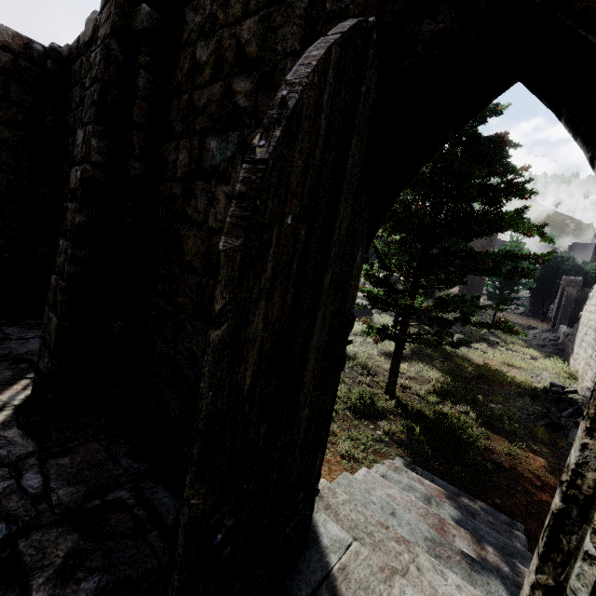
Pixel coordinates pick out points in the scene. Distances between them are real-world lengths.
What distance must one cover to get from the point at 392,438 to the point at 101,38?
924 cm

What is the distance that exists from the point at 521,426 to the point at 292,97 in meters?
12.4

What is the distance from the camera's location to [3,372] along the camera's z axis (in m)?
4.58

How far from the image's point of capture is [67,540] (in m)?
2.43

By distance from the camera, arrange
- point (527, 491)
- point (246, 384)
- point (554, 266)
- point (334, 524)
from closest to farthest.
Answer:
point (246, 384) < point (334, 524) < point (527, 491) < point (554, 266)

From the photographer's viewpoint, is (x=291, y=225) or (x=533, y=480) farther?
(x=533, y=480)

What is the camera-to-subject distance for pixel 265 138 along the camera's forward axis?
43.6 inches

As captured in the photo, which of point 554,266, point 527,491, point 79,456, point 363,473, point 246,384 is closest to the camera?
point 246,384

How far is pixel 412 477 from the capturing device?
5.87 meters

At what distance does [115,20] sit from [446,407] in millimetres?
11518

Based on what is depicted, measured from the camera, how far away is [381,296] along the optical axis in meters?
9.93

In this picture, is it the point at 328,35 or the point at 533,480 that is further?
the point at 533,480

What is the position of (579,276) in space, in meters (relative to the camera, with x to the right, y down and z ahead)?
(28.52, -2.22, 30.17)

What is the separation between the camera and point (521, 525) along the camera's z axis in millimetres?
5457

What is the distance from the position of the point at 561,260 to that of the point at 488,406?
3192 centimetres

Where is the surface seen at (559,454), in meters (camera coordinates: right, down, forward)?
(7.44, 4.47, 8.48)

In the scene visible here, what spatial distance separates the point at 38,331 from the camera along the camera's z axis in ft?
20.7

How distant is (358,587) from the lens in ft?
7.93

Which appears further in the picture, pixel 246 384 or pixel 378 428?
pixel 378 428

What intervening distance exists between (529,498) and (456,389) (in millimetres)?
4905

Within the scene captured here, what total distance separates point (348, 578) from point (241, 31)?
4831 mm

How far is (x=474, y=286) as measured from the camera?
35250 mm

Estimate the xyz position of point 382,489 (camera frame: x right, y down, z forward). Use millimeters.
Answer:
(1306, 2965, 4617)
